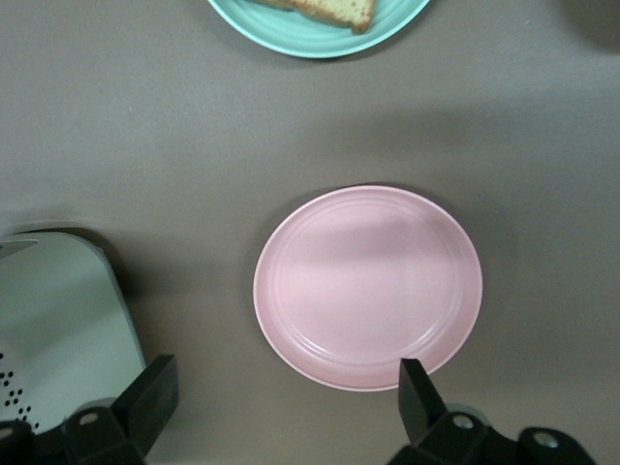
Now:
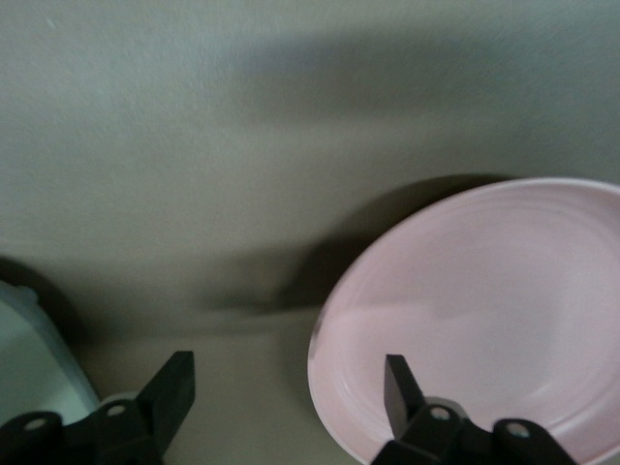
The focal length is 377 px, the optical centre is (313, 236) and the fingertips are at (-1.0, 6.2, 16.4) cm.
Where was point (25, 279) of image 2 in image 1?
[97, 241]
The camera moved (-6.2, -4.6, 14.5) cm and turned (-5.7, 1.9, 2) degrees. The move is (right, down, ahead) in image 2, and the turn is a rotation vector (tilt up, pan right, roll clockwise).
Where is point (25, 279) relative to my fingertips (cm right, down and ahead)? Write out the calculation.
Match in image 1: (97, 241)
Lens distortion: small
Corrected for the turn = (97, 241) rotated by (5.7, -1.9, -2) degrees = (79, 211)
Disparity in y = 211 − 279 = -68 px
Pixels from centre = 211 − 236 = -25 px
Depth = (focal length × move down − pixels from centre × move ahead) ÷ disparity = (377 × (-4.6) − (-25) × 14.5) ÷ (-68) = (-1734.2 − (-362.5)) ÷ (-68) = -1371.7 ÷ (-68) = 20.2 cm
Right of the camera = (x − centre x) × depth ÷ focal length = (25 − 313) × 20.2 ÷ 377 = -15.4 cm
Down from the camera = (y − centre y) × depth ÷ focal length = (279 − 236) × 20.2 ÷ 377 = 2.3 cm
From the fingertips = (right, down, depth) − fingertips = (-15.4, 2.3, 20.2) − (-1.0, 6.2, 16.4) = (-14.4, -3.9, 3.8) cm
Between the fingers? no
